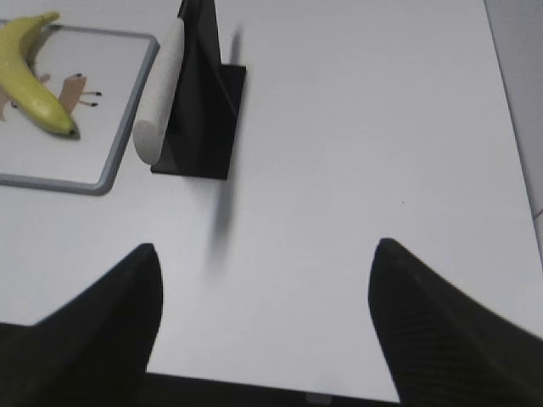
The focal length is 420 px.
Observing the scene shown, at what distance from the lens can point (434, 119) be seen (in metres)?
0.46

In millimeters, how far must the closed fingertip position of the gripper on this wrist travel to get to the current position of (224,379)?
256

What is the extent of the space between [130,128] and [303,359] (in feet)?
0.96

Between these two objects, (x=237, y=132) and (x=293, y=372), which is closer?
(x=293, y=372)

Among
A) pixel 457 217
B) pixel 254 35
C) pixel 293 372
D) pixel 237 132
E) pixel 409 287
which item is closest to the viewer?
pixel 409 287

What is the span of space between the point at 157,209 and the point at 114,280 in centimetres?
32.1

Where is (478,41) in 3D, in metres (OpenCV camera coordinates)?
(0.257, -0.183, 0.524)

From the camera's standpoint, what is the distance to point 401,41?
0.52 metres

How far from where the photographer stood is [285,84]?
0.48m

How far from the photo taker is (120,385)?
9.0 centimetres

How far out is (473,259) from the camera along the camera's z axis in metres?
0.39

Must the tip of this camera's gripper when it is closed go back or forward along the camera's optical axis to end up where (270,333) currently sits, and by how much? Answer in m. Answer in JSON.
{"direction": "forward", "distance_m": 0.234}

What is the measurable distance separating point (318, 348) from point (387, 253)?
0.27 metres

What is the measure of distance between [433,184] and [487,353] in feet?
1.25

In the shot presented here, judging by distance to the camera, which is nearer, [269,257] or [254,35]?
[269,257]

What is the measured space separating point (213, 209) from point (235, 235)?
35 millimetres

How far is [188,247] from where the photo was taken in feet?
1.27

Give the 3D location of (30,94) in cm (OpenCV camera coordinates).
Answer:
(-24.2, -9.3, 42.1)

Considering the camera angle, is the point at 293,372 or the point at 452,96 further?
the point at 452,96

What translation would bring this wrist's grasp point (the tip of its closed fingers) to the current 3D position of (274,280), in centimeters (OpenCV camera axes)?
(0.2, 5.8, 25.5)

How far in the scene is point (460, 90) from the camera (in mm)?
485

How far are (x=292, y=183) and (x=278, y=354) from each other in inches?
6.40

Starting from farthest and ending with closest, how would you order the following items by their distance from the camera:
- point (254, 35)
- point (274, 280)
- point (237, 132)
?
point (254, 35), point (237, 132), point (274, 280)

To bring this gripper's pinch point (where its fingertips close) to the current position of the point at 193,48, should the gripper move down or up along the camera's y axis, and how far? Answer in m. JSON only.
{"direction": "up", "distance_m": 0.142}

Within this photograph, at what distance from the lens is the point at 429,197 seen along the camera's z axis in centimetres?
41.8

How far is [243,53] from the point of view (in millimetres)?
506

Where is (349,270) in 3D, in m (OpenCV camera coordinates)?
(0.070, 0.076, 0.382)
